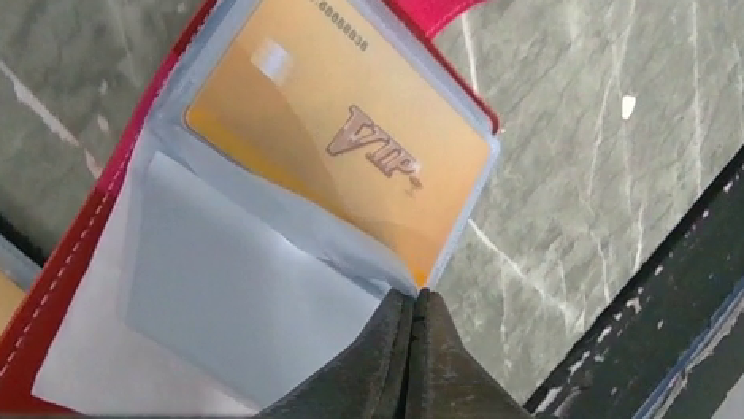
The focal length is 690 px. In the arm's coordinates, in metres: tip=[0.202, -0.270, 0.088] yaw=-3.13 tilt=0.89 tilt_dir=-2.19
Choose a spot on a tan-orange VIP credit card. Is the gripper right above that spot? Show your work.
Tan-orange VIP credit card: at (316, 107)
Where the gripper would land: (333, 263)
Gap right in the picture ≈ 0.000 m
Gap up in the picture ≈ 0.040 m
Picture right, in the arm's axes = (cos(yaw), sin(yaw)) = (cos(-3.13), sin(-3.13)) = (-1.000, -0.012)
Picture up, in the arm's axes = (-sin(yaw), cos(yaw)) = (0.012, -1.000)
Move = gap right × picture right + gap up × picture up = 0.000 × (-1.000, -0.012) + 0.040 × (0.012, -1.000) = (0.000, -0.040) m
Target = tip + move = (0.202, -0.270) + (0.000, -0.040) = (0.202, -0.310) m
Distance to move = √(0.000² + (-0.040)²) = 0.040 m
Lined up (within 0.02 m)? 0.040 ≥ 0.02, so no
